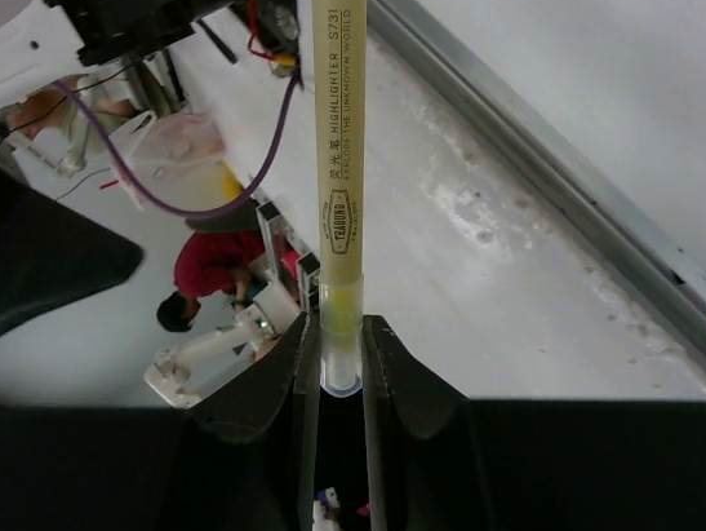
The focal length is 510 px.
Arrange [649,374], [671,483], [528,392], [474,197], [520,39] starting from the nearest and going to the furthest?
1. [671,483]
2. [520,39]
3. [649,374]
4. [474,197]
5. [528,392]

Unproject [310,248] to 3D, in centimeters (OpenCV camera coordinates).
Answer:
(-6.9, -2.7, 82.2)

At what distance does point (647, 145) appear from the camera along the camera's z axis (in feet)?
0.705

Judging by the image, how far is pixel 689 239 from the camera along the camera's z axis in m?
0.224

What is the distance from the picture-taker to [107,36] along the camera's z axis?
1.242 ft

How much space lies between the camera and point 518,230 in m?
0.325

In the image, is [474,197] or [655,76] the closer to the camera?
[655,76]

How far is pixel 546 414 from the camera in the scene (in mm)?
34

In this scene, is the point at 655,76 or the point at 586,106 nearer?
the point at 655,76

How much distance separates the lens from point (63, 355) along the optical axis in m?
2.225

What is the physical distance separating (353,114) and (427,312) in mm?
449

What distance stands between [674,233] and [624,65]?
0.079 metres

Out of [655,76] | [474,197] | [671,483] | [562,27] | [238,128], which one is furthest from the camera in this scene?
[238,128]

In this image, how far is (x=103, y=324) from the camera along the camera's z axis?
2.210 metres

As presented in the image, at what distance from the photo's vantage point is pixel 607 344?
0.314m

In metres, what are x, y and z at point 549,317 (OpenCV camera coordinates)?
(0.134, 0.035, 0.352)

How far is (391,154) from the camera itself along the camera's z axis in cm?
41.1

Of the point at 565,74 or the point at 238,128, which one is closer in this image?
the point at 565,74

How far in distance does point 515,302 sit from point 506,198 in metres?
0.096

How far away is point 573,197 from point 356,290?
19.3cm

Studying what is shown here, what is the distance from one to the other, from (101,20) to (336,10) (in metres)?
0.358

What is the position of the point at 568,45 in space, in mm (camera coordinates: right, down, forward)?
(94, -96, 219)

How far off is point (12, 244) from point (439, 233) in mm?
313
